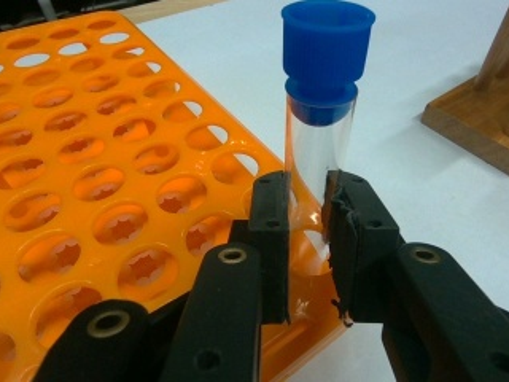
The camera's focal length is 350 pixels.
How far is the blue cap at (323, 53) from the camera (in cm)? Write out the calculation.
Actual size ≈ 1.3 cm
Opposite edges: (283, 53), (366, 53)
Size in the image = 366 - 283 = 83 px
Distance from the camera = focal length × actual size / size in the image = 350 × 1.3 / 83 = 5.5 cm
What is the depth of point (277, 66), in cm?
28.0
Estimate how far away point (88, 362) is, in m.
0.05
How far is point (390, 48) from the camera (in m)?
0.30
